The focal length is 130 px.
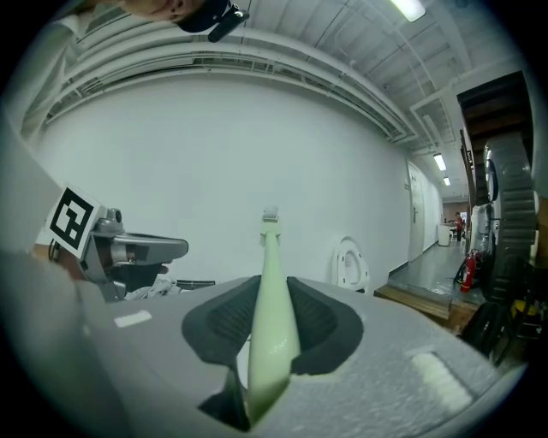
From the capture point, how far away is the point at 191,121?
29.84 inches

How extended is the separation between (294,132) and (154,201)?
1.204 metres

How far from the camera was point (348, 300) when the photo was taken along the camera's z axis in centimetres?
6.1

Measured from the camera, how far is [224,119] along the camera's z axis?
0.839 m

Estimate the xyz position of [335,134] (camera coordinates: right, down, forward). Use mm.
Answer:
(646, -853, 1162)

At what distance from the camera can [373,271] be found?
4.281 ft

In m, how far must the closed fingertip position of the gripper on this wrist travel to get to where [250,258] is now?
0.820

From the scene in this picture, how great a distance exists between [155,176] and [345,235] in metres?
1.556

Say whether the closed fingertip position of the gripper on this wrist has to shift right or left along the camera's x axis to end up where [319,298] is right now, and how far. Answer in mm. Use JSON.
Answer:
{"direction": "right", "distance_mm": 35}

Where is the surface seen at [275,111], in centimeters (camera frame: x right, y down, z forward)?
(1.3, -92.5, 97.1)

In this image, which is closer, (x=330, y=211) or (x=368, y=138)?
(x=330, y=211)

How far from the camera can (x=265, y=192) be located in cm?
92.0

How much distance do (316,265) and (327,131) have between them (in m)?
1.308

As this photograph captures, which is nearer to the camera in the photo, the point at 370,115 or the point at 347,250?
the point at 347,250

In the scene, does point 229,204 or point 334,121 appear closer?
point 229,204

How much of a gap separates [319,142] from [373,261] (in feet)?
4.886

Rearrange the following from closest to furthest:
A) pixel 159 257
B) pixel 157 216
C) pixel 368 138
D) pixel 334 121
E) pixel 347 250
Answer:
pixel 159 257 < pixel 157 216 < pixel 347 250 < pixel 334 121 < pixel 368 138

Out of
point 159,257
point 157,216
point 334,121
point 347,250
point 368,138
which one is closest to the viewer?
point 159,257

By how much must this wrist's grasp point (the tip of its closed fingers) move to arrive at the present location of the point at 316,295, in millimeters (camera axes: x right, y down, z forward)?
(34, -2, -34)

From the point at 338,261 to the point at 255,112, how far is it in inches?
55.48

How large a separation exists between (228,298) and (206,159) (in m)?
0.952

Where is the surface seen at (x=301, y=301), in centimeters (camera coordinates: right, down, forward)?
(2.0, 6.1, 8.2)

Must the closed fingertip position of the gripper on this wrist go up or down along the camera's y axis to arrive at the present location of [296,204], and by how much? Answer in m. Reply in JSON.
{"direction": "up", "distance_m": 0.144}

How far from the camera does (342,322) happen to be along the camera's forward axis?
4.5 cm

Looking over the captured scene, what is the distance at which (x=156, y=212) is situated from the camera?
67.5 cm

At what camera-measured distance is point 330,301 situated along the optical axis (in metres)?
0.063

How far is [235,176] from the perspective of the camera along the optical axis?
2.812 feet
